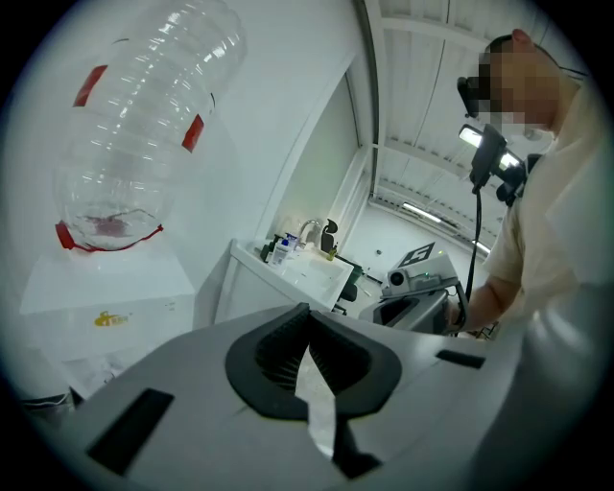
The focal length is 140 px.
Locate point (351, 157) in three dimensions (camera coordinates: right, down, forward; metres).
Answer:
(0.686, -1.395, 2.103)

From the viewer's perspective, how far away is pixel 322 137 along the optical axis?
114.4 cm

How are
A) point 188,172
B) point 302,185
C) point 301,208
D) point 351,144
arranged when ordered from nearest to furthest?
point 188,172, point 302,185, point 301,208, point 351,144

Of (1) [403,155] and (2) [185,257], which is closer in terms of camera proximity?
(2) [185,257]

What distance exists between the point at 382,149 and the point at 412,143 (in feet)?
1.698

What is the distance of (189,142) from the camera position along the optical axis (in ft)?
0.556

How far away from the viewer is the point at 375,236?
4.257 meters

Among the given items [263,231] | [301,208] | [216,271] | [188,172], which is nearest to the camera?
[188,172]

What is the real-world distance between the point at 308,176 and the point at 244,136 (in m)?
0.865

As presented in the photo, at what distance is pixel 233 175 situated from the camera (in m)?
0.491

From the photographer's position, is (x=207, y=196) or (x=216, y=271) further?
(x=216, y=271)

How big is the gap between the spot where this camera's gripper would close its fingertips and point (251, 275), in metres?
0.554

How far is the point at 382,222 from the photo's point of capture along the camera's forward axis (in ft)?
13.752

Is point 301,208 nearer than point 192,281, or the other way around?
point 192,281

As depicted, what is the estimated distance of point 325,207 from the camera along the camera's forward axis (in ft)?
6.716

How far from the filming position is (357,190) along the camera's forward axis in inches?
126.76

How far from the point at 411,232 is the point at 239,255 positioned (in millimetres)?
4856

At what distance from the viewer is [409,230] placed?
156.64 inches

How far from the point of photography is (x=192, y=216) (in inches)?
16.29

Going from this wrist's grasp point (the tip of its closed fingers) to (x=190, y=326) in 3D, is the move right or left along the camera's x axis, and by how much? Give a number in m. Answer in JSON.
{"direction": "left", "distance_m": 0.256}

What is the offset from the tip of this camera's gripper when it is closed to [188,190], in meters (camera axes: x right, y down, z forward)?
(-0.393, -0.222, 0.256)

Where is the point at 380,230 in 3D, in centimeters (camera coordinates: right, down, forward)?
(220.5, -39.4, 421.7)

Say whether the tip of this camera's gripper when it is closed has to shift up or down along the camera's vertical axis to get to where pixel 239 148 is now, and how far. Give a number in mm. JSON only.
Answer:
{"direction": "up", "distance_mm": 411}

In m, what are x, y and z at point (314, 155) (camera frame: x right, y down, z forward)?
(0.043, -0.778, 1.167)

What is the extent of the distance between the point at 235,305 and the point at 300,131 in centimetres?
97.6

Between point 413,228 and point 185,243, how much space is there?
5136mm

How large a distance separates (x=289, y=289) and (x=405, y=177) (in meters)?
3.761
